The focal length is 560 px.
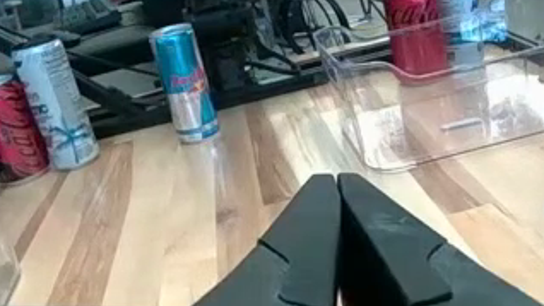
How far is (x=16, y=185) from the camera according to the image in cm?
67.3

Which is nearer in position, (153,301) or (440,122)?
(153,301)

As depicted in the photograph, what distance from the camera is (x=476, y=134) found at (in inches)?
20.63

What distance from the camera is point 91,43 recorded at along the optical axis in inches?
43.05

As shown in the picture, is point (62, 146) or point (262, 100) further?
point (262, 100)

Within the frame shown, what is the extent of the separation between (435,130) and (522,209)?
0.526ft

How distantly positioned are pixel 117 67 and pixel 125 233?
2.082 ft

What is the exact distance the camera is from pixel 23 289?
1.500 ft

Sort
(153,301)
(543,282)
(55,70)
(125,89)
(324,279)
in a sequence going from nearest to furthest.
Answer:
(324,279) < (543,282) < (153,301) < (55,70) < (125,89)

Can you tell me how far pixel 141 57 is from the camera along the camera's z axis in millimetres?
1101

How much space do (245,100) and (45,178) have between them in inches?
10.69

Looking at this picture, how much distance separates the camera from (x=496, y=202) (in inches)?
16.58

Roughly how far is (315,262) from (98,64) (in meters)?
1.041

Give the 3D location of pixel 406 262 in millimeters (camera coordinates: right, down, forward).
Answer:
(17, 14, 71)

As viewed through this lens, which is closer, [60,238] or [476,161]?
[476,161]

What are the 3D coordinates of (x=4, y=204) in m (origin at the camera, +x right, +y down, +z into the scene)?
(-0.299, 0.056, 0.630)

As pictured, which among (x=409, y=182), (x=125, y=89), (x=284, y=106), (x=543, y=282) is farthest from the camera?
(x=125, y=89)

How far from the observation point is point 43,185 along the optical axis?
2.136 feet

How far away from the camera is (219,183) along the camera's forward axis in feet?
1.831

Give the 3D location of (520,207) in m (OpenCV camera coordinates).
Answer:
(0.182, 0.039, 0.408)

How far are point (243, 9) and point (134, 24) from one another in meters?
0.524

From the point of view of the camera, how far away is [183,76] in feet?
2.079

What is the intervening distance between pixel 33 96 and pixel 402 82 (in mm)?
440
